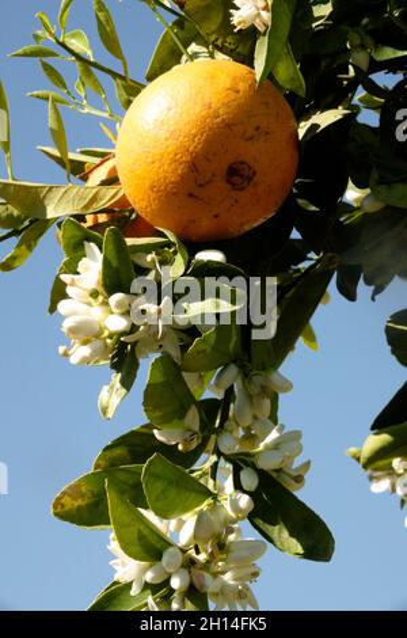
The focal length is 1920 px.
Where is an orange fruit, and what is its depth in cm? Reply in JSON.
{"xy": [208, 151], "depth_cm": 81.5}
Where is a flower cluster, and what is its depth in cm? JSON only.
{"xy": [201, 557], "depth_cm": 80.5}
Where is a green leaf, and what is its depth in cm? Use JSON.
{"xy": [151, 444], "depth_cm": 85.8}
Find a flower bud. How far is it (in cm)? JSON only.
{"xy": [243, 407], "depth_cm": 81.9}
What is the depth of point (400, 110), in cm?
85.5
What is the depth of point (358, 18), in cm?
86.5
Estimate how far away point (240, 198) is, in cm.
82.2
